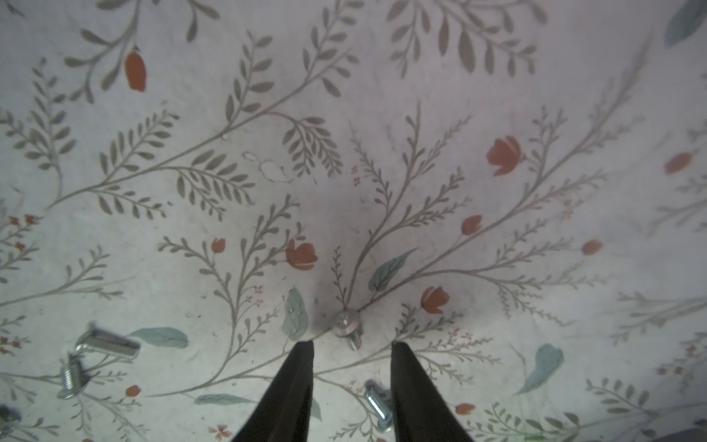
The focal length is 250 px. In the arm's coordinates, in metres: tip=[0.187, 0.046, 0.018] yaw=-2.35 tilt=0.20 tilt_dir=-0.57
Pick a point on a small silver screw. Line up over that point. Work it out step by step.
Small silver screw: at (347, 329)
Going straight down, the gripper lands at: (353, 335)
Error right in the picture ≈ -0.003 m
Error up in the picture ≈ 0.003 m
Picture right, in the arm's axes = (cos(yaw), sin(yaw)) = (cos(-2.35), sin(-2.35)) = (-0.703, -0.711)
Picture up, in the arm's axes = (-sin(yaw), cos(yaw)) = (0.711, -0.703)
Move = error right × picture right + error up × picture up = -0.003 × (-0.703, -0.711) + 0.003 × (0.711, -0.703) = (0.004, 0.000) m
Target = tip + move = (0.187, 0.046) + (0.004, 0.000) = (0.191, 0.046) m
Distance to move = √(0.004² + 0.000²) = 0.004 m
Lined up to begin with (within 0.02 m)? 0.004 < 0.02, so yes
